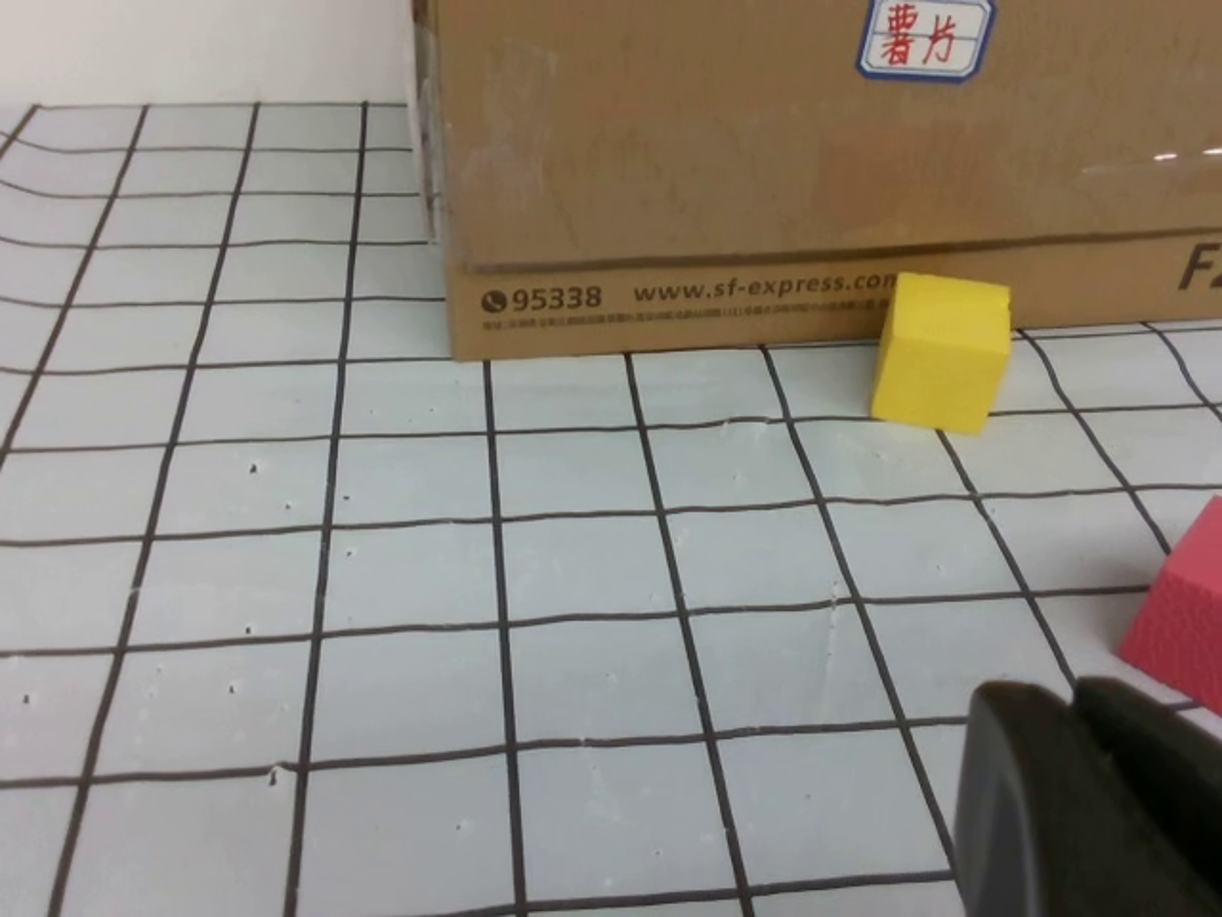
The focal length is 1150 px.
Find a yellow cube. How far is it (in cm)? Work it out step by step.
Position in the image: (940, 348)
Opposite edges: (930, 427), (957, 279)
Apparent size = sqrt((957 - 930)**2 + (427 - 279)**2) = 150 px
Actual size ~ 4.9 cm
Distance = focal length * actual size / apparent size = 1150 * 4.9 / 150 = 37.6 cm
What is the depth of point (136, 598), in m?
0.308
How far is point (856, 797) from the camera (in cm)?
27.0
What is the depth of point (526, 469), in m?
0.353
